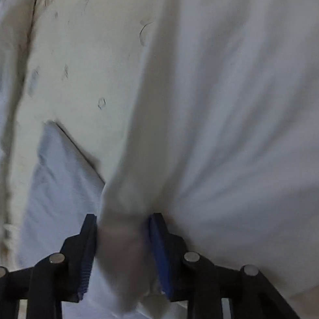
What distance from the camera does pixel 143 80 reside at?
0.362 ft

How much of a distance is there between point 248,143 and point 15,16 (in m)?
0.43

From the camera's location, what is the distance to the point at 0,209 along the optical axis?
439mm

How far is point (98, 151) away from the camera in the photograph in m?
0.18

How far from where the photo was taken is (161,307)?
4.40 inches

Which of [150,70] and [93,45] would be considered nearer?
[150,70]

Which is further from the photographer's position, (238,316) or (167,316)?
(167,316)

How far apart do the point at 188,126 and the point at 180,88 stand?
22 millimetres

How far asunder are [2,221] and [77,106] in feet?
1.74

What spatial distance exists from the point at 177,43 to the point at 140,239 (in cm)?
12.0

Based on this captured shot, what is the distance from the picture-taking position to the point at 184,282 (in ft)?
0.21

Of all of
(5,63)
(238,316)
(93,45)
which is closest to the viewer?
(238,316)

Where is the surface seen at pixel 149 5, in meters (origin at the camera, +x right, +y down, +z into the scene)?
(-0.002, -0.129, 0.132)

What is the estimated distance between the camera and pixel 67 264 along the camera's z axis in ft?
0.21

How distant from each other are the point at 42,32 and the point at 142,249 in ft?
1.21

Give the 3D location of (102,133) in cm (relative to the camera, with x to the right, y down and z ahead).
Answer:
(-5.1, -2.3, 17.6)

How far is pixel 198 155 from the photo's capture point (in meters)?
0.11

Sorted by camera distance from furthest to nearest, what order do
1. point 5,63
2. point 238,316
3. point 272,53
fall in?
point 5,63 > point 272,53 > point 238,316

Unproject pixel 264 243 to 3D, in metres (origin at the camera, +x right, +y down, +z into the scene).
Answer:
(0.061, 0.046, 0.095)

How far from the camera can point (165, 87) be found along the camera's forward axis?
111 mm

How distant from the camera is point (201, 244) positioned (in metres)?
0.12

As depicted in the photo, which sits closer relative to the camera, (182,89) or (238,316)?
(238,316)

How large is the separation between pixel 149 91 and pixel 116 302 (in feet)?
0.43
